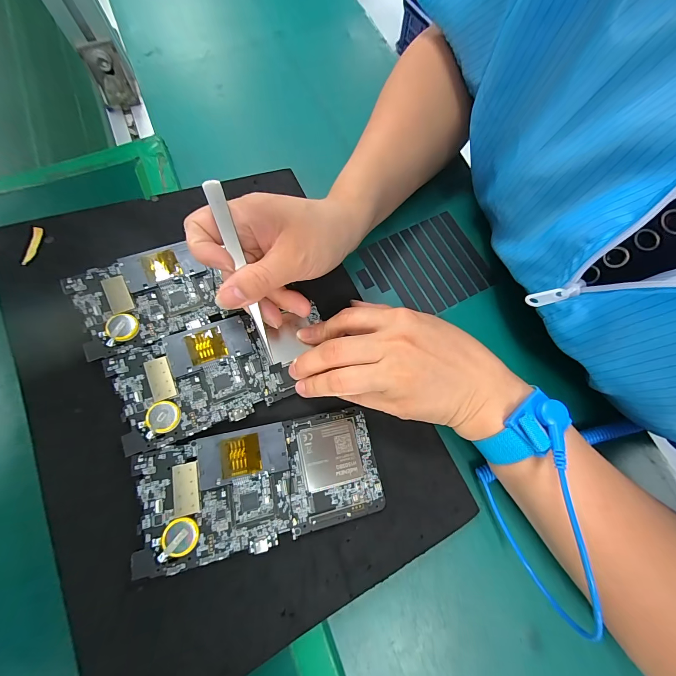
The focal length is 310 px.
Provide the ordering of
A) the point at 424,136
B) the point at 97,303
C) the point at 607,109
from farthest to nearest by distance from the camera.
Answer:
the point at 424,136 → the point at 97,303 → the point at 607,109

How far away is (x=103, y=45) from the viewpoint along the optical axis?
0.310m

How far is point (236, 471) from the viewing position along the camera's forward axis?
0.672 ft

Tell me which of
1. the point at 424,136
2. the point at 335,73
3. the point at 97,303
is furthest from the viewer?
the point at 335,73

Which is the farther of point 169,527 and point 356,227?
point 356,227

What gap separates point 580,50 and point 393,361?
19.7 cm

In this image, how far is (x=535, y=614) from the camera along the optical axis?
225 mm

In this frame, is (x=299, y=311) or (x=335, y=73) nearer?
(x=299, y=311)

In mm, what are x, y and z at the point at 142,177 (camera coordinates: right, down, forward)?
(-187, -153, 296)

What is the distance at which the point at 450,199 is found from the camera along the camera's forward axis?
323 millimetres

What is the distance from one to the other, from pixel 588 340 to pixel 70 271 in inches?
14.55

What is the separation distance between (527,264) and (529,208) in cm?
3.7

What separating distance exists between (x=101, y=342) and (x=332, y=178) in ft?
1.624

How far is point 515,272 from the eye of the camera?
235mm

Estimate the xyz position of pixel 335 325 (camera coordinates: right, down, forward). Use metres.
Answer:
(-0.002, -0.009, 0.230)

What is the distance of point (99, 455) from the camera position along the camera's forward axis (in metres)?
0.197

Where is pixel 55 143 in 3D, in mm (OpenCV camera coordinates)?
(-321, -222, 354)

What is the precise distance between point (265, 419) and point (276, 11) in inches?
19.68

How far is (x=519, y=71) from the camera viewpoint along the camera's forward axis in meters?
0.202

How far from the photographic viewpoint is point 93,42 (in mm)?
305

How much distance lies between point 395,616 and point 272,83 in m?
0.595

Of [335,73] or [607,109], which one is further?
[335,73]

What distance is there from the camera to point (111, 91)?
1.059 feet
